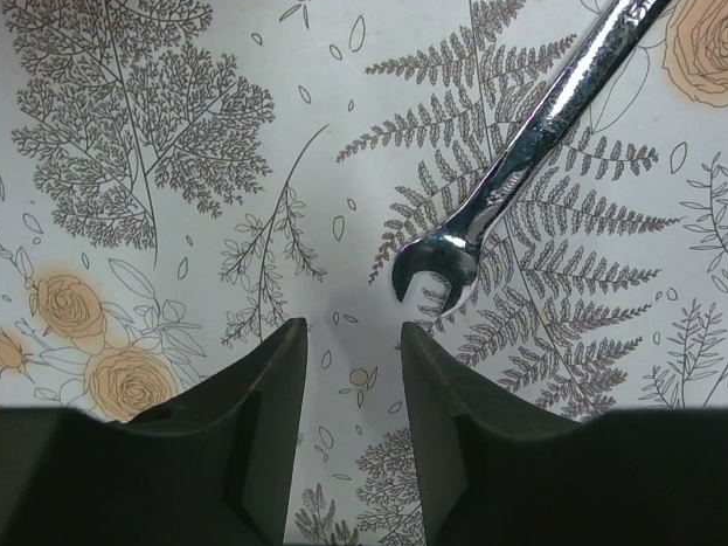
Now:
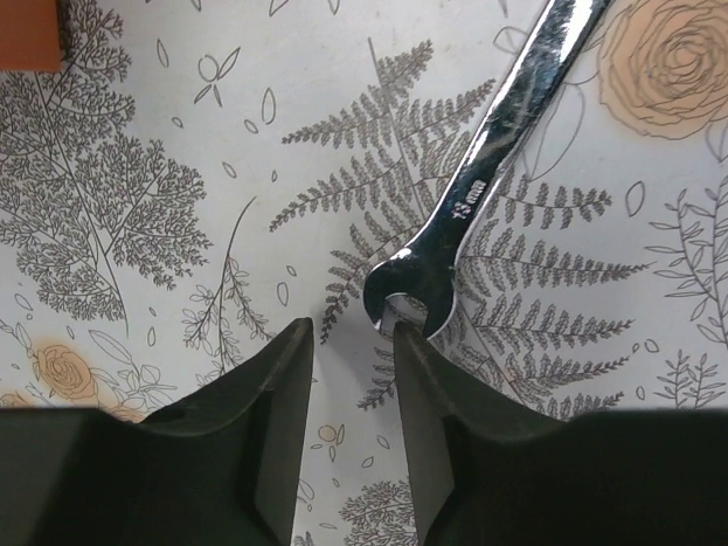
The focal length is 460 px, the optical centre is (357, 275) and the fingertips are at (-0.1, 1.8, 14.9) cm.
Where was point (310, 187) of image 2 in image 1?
[386, 120]
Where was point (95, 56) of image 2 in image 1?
out of view
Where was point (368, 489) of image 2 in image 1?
[391, 436]
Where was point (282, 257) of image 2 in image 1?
[344, 190]
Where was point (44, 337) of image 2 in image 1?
[52, 265]
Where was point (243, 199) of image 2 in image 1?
[314, 126]
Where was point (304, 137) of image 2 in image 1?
[388, 69]
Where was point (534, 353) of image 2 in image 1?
[571, 298]
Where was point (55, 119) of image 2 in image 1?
[115, 20]
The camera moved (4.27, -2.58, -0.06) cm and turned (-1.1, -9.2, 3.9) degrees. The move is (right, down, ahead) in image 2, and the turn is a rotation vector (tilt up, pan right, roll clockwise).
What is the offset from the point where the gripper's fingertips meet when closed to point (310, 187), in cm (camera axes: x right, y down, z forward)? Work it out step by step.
Match in image 1: (386, 120)
Lens distortion: small
Corrected for the turn = (386, 120) rotated by (1.1, 9.2, -3.9) degrees = (451, 102)
Parallax in x = 451 - 310 = 141 px
Pixels from centre = 451 - 357 = 94 px
Depth = (focal length * move right - pixels from centre * move ahead) / parallax = (460 * 4.27 - 94 * (-0.06)) / 141 = (1964.2 - (-5.64)) / 141 = 1969.84 / 141 = 14.0 cm
Right of the camera = (x - centre x) * depth / focal length = (310 - 357) * 14.0 / 460 = -1.4 cm
Down from the camera = (y - centre y) * depth / focal length = (187 - 275) * 14.0 / 460 = -2.7 cm
From the fingertips = (right, down, depth) - fingertips = (-1.4, -2.7, 14.0) - (-0.1, 1.8, 14.9) = (-1.3, -4.5, -0.9) cm
Between the fingers? no
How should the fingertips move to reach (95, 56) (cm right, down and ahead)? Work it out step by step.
Match in image 1: out of view, so can't triangulate
Depth by eye ≈ 13.9 cm
Right of the camera ≈ -8.1 cm
Down from the camera ≈ -6.7 cm
From the fingertips = (right, down, depth) - fingertips = (-8.1, -6.7, 13.9) - (-0.1, 1.8, 14.9) = (-8.0, -8.5, -1.0) cm
Between the fingers? no
